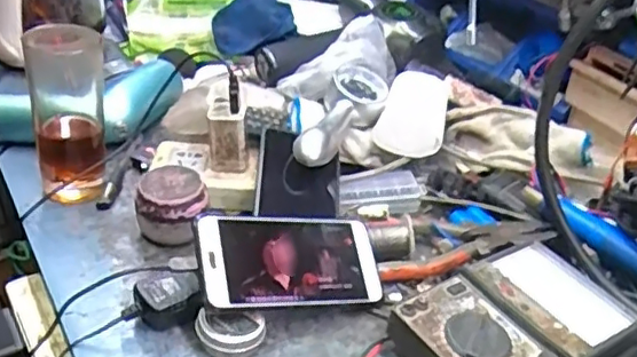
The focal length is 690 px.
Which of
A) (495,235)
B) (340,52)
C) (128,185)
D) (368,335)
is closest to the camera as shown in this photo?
(368,335)

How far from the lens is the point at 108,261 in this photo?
0.58 meters

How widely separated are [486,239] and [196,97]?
316 mm

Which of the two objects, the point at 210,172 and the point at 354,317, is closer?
the point at 354,317

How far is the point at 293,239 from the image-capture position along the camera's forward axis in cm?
56.0

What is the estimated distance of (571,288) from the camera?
588mm

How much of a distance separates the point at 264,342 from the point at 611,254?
32.0 cm

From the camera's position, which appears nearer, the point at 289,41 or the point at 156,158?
the point at 156,158

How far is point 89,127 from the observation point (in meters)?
0.65

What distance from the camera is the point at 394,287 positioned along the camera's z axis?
594 mm

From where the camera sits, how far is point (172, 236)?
0.60 metres

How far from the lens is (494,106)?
0.80 meters

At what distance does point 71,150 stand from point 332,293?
33.0 centimetres

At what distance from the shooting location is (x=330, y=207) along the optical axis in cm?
65.0

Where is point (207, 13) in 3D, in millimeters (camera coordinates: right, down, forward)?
(-147, -220, 916)

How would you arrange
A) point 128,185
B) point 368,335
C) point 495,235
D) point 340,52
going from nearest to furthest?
point 368,335 < point 495,235 < point 128,185 < point 340,52

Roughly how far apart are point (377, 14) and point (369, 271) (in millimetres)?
418

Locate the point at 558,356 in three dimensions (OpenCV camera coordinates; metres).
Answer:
(0.169, 0.126, 0.491)

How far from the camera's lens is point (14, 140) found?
0.71 meters

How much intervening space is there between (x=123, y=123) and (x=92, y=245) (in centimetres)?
16.5

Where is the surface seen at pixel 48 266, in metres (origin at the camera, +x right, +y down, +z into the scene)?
(-0.235, 0.076, 0.594)

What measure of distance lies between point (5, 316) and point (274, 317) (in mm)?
225

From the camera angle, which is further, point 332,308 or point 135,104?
point 135,104
